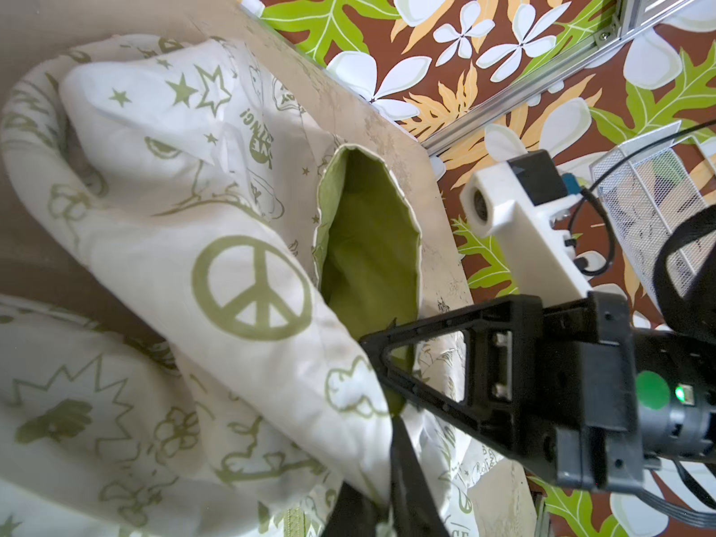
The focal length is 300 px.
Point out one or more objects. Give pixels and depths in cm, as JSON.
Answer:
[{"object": "hood", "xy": [163, 139], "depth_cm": 13.2}]

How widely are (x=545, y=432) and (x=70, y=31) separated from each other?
0.30m

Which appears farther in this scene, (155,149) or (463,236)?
(463,236)

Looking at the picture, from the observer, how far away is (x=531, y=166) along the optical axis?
153 mm

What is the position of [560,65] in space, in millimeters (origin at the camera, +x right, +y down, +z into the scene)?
(385, -361, 537)

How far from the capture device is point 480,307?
0.14 m

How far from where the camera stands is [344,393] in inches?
2.99

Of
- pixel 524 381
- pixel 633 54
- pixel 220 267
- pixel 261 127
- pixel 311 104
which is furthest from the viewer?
pixel 633 54

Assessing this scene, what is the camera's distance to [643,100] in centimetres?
47.8

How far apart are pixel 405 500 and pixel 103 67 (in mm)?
180

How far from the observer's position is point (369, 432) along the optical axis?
74 mm

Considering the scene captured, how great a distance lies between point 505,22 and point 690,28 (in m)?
0.32

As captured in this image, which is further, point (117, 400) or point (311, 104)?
point (311, 104)

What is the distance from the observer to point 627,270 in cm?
48.8

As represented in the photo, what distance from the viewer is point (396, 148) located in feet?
1.70

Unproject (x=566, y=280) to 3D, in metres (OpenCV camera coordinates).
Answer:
(0.097, 0.005, 0.131)

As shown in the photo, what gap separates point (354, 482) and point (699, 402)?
0.15 metres

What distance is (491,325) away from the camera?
13.6 centimetres
